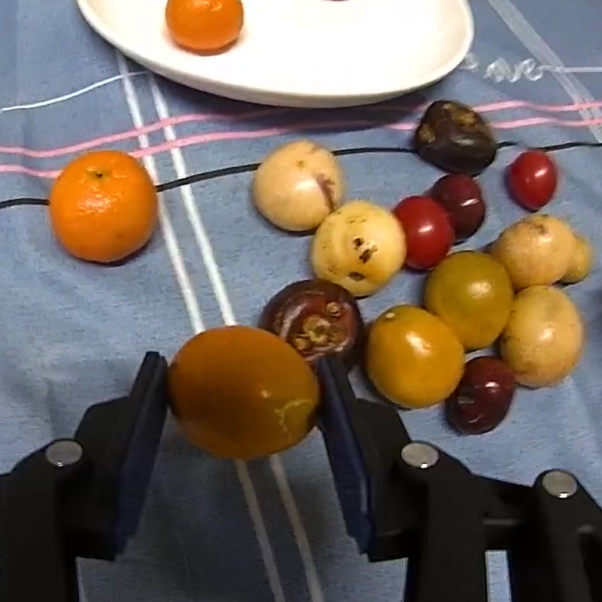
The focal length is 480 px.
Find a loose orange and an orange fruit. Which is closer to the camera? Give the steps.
Loose orange: at (104, 207), depth ~ 17.7 cm
Orange fruit: at (244, 392), depth ~ 10.5 cm
Compare the depths: 10.5 < 17.7
Closer to the camera: orange fruit
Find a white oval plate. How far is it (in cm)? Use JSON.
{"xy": [397, 58], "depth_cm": 27.2}
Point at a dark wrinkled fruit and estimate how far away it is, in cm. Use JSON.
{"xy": [455, 129], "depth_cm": 22.8}
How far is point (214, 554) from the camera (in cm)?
14.5
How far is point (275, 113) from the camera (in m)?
0.247
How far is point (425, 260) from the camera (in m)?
0.197
